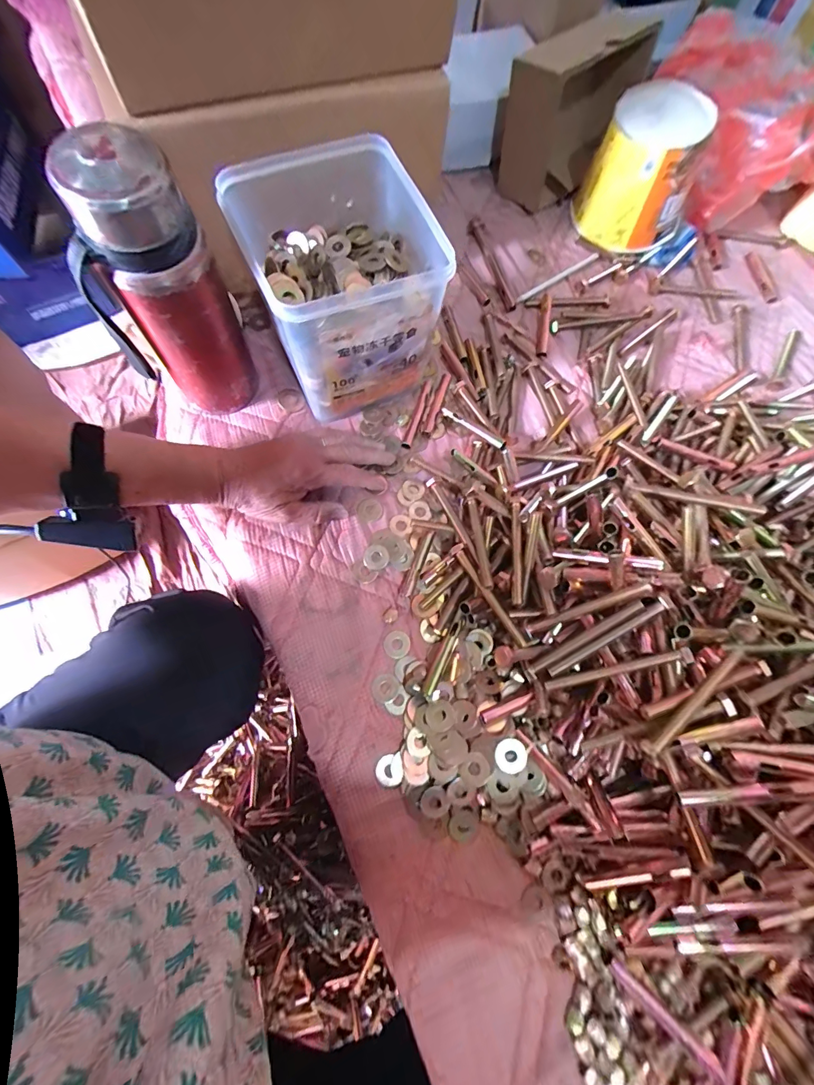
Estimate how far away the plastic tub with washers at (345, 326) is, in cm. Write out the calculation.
Edge pixels: (289, 151), (399, 395)
Actual span ~ 25.7 cm
Span in pixels = sqrt((399 - 289)**2 + (395 - 151)**2) = 268 px
Focal length ~ 410 px
Depth = focal length * actual span / span in pixels = 410 * 25.7 / 268 = 39.3 cm
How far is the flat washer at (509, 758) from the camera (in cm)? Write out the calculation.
Edge pixels: (511, 737), (511, 775)
Actual span ~ 3.0 cm
Span in pixels = 775 - 737 = 38 px
Depth = focal length * actual span / span in pixels = 410 * 3.0 / 38 = 32.4 cm
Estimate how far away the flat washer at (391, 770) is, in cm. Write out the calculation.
Edge pixels: (389, 753), (389, 788)
Actual span ~ 3.0 cm
Span in pixels = 788 - 753 = 35 px
Depth = focal length * actual span / span in pixels = 410 * 3.0 / 35 = 35.1 cm
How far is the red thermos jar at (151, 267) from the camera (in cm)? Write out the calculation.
Edge pixels: (80, 125), (212, 414)
Actual span ~ 26.9 cm
Span in pixels = sqrt((212 - 80)**2 + (414 - 125)**2) = 318 px
Depth = focal length * actual span / span in pixels = 410 * 26.9 / 318 = 34.7 cm
